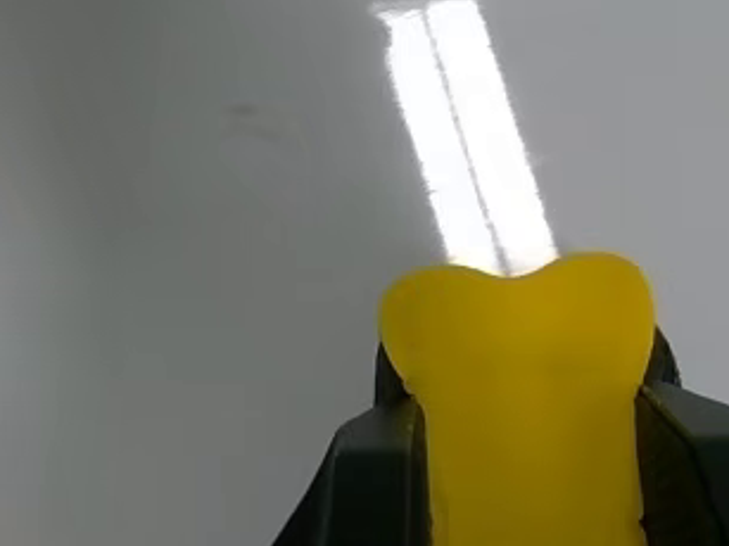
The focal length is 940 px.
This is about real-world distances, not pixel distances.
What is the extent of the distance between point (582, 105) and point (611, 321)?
0.155 ft

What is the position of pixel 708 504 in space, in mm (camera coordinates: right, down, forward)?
(26, 17, 68)

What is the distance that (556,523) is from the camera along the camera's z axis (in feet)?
0.278

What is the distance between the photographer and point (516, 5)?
13.7cm

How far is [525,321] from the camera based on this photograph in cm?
9.7

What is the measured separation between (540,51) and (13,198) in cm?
7.7

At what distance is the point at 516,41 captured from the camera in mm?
136

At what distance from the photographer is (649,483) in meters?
0.084

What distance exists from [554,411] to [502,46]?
0.064 metres

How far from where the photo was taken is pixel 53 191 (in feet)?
0.441

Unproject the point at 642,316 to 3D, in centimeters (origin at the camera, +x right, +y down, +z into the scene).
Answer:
(2.9, 0.5, 9.6)

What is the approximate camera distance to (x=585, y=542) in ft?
0.275

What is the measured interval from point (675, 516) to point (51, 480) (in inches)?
3.28

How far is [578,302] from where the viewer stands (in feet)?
0.319

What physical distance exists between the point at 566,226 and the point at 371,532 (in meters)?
0.072

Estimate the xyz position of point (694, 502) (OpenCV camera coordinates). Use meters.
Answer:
(0.026, 0.018, 0.071)

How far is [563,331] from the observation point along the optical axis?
0.314 ft
